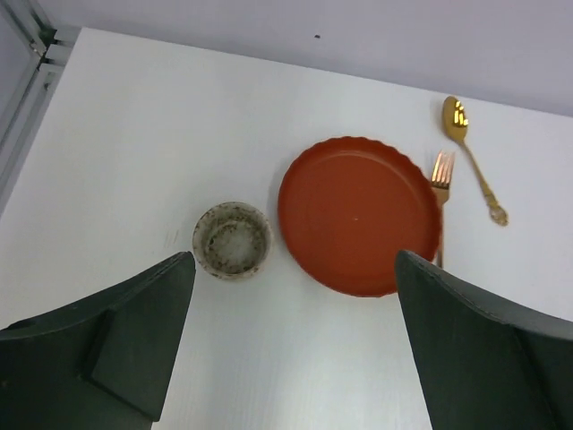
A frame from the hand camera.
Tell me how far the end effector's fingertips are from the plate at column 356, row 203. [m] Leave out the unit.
0.244

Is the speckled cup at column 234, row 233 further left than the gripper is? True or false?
true

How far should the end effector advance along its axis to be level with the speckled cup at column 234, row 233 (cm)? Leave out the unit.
12.8

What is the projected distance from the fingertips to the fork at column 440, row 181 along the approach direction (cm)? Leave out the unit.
21.0

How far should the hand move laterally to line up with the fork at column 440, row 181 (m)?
right: 0.170

